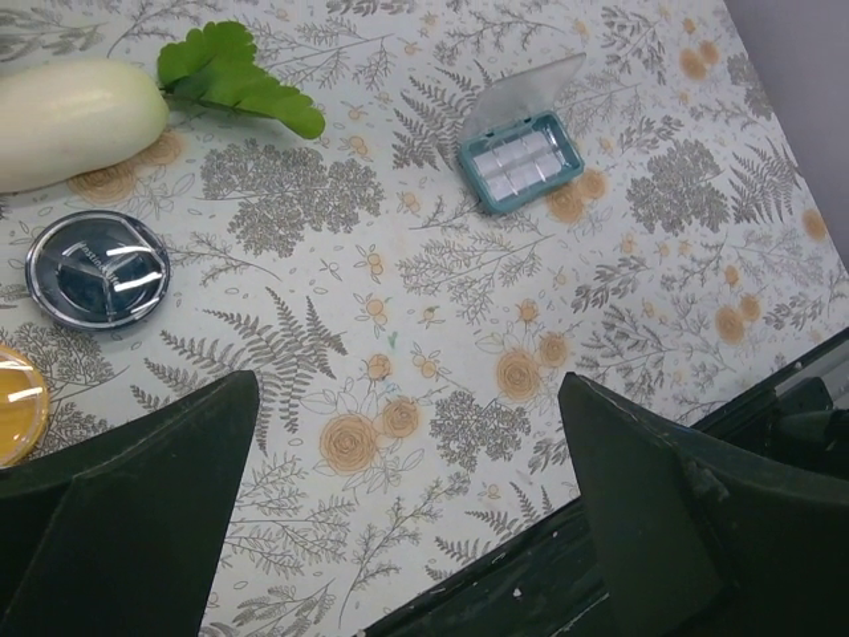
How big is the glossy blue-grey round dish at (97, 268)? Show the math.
Actual size ≈ 7.3 cm
Edges: (98, 210), (98, 331)
Apparent size = 331 − 210 = 121 px
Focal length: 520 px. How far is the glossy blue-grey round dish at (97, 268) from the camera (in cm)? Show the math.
Depth = focal length × actual size / apparent size = 520 × 7.3 / 121 = 31.4 cm
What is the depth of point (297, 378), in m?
0.351
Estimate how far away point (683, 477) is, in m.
0.083
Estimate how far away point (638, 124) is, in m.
0.532
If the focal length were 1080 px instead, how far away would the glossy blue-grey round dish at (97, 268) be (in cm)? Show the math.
Depth = focal length × actual size / apparent size = 1080 × 7.3 / 121 = 65.2 cm
